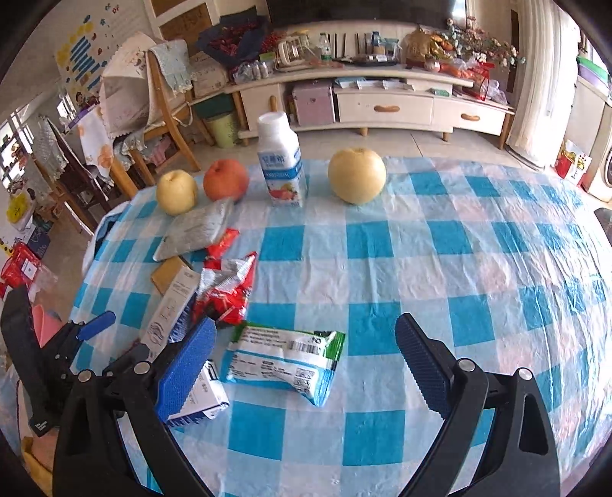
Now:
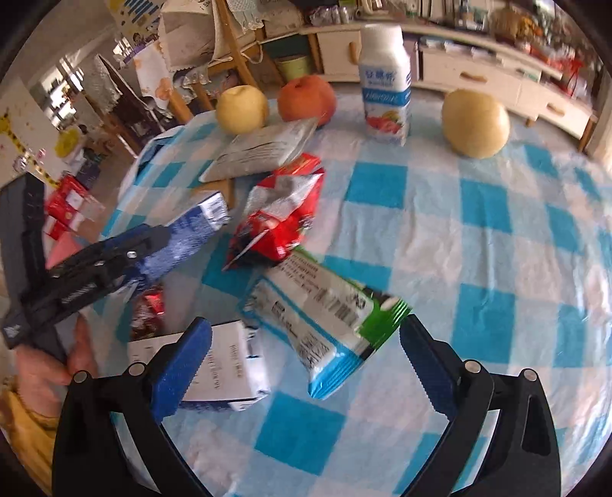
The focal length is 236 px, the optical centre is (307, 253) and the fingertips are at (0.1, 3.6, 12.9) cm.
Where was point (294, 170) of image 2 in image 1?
[221, 244]
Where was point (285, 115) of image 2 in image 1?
[210, 196]
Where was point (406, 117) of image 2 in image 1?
[300, 184]
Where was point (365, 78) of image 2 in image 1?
[263, 162]
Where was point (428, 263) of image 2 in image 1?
[322, 295]
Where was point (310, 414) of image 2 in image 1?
[261, 413]
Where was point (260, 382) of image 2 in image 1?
[221, 395]
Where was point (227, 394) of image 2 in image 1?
[200, 405]
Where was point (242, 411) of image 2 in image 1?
[213, 419]
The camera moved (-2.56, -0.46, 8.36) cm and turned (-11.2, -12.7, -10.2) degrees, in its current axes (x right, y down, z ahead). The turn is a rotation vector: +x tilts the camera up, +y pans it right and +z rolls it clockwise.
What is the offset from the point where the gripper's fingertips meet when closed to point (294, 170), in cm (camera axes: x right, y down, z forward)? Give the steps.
In image 1: (221, 244)
Lens distortion: too large to triangulate
Depth by eye: about 21.3 cm
Right of the camera: about -1.2 cm
Down from the camera: about -7.8 cm
Offset = (right, down, depth) - fingertips = (-1.2, -7.8, 21.3) - (0.1, 3.6, 12.9) = (-1.3, -11.4, 8.4) cm
Between the fingers? no
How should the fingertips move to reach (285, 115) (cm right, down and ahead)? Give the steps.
In image 1: (210, 196)
Lens distortion: too large to triangulate
Depth by eye: about 26.2 cm
Right of the camera: about -2.8 cm
Down from the camera: about -17.5 cm
Offset = (right, down, depth) - fingertips = (-2.8, -17.5, 26.2) - (0.1, 3.6, 12.9) = (-2.9, -21.1, 13.3) cm
Between the fingers? no
